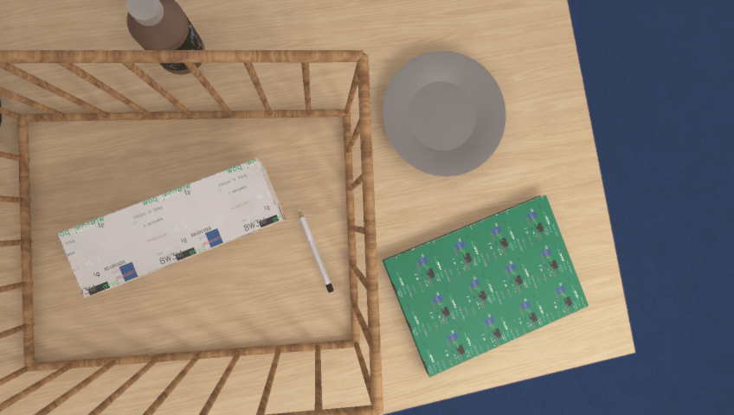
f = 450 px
> For this image, determine the depth of the pencil at x=315, y=252. I need it in cm. Roughly is fine. Leave out the unit.
56
> Guess how far the box at x=170, y=227 is from the lens. I need it in cm. Roughly is fine. Leave out the unit.
48
> What's the length of the vector from the pencil at x=315, y=252 to the book at x=486, y=284 (cm)? Roughly is fine. Leave out the unit.
22
> need distance the plate at x=444, y=113 to the spot at x=238, y=318
I need it in cm. Roughly is fine. Leave out the unit.
37
